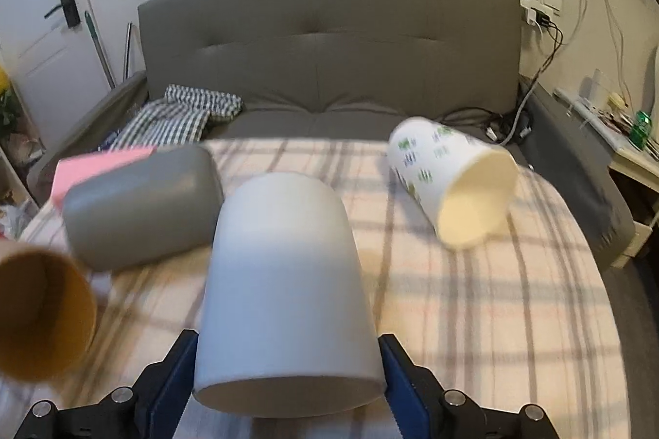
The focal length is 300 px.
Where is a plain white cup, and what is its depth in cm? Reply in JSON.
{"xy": [287, 344], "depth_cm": 7.9}
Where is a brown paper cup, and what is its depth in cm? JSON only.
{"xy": [34, 303], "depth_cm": 17.5}
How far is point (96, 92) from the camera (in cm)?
100.1
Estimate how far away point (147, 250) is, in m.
0.173
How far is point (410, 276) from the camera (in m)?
0.169
